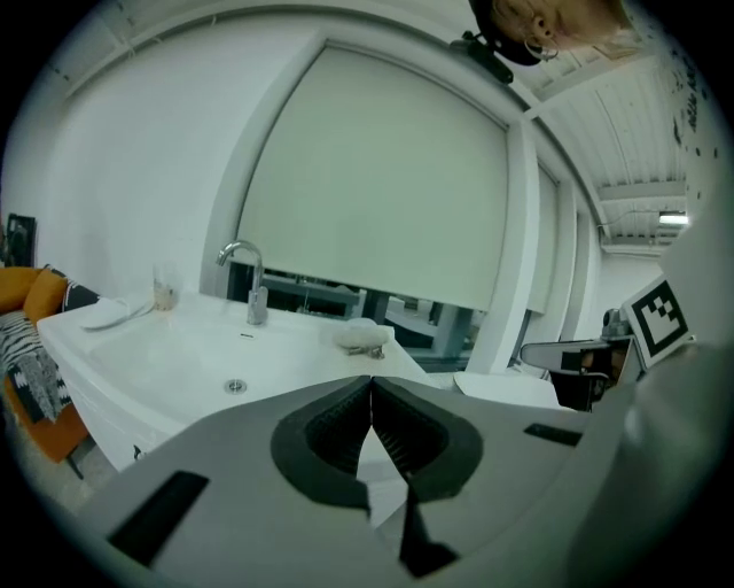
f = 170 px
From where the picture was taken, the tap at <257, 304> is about 461mm away.
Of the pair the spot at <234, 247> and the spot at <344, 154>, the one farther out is the spot at <344, 154>.
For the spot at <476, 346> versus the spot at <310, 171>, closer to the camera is the spot at <310, 171>.
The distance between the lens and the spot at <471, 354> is 1130mm.
